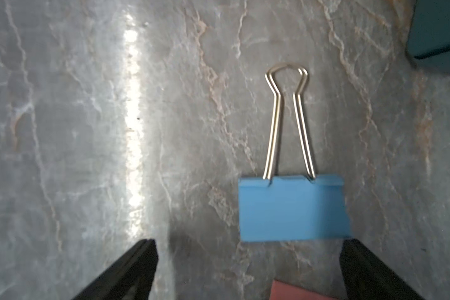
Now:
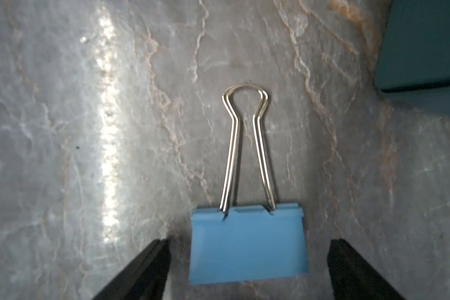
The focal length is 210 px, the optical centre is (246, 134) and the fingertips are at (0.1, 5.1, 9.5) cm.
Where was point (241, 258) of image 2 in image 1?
[285, 218]
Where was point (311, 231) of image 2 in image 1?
[349, 198]
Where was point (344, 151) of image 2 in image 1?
[379, 120]
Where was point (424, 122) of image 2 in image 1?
out of view
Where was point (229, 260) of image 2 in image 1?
[275, 220]
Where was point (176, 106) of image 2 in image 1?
[222, 80]
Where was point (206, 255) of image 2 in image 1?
[252, 217]
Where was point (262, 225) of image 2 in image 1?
[303, 192]
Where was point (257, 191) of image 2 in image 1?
[296, 158]
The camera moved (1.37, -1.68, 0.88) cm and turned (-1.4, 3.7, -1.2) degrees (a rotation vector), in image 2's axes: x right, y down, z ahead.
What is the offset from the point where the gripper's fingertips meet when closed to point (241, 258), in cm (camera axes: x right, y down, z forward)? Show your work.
In image 1: (285, 218)
Lens distortion: small
With the camera's turn undone = (285, 218) rotated by (1.4, -3.7, 1.2) degrees = (269, 212)
Parallax in y = 212 - 258 = -46 px
Pixels from centre = 212 - 134 = 78 px
Depth = (focal length * move down - pixels from centre * move ahead) / parallax = (210 * (-1.68) - 78 * 0.88) / (-46) = (-352.8 - 68.64) / (-46) = -421.44 / (-46) = 9.2 cm
Right of the camera: about -0.2 cm
Down from the camera: about 5.1 cm
Offset = (right, down, depth) - fingertips = (-0.2, 5.1, 9.2) - (0.1, 5.1, 9.5) = (-0.3, 0.0, -0.3) cm
Would closing now pinch that exact spot? yes
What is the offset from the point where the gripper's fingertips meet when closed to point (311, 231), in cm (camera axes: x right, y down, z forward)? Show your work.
In image 1: (349, 198)
Lens distortion: small
With the camera's turn undone = (349, 198) rotated by (1.4, -3.7, 1.2) degrees = (331, 193)
Parallax in y = 193 - 231 = -38 px
Pixels from centre = 193 - 134 = 59 px
Depth = (focal length * move down - pixels from centre * move ahead) / parallax = (210 * (-1.68) - 59 * 0.88) / (-38) = (-352.8 - 51.92) / (-38) = -404.72 / (-38) = 10.7 cm
Right of the camera: about 3.3 cm
Down from the camera: about 4.7 cm
Offset = (right, down, depth) - fingertips = (3.3, 4.7, 10.7) - (0.1, 5.1, 9.5) = (3.2, -0.4, 1.2) cm
Would closing now pinch that exact spot? maybe
